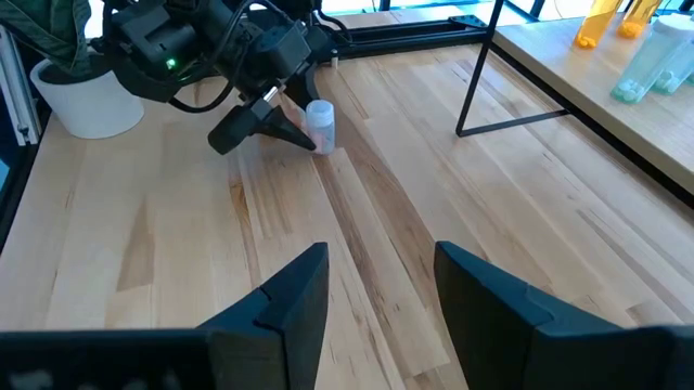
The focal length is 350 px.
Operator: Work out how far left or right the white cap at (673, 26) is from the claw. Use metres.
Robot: 0.217 metres to the right
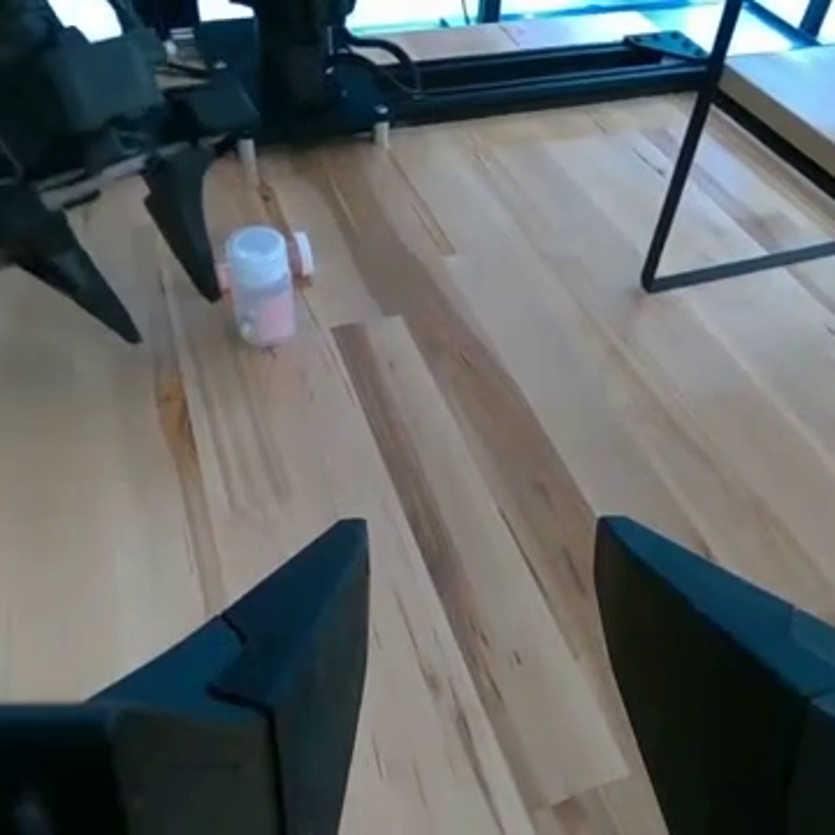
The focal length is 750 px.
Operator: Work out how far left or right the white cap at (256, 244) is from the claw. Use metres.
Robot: 0.101 metres to the left
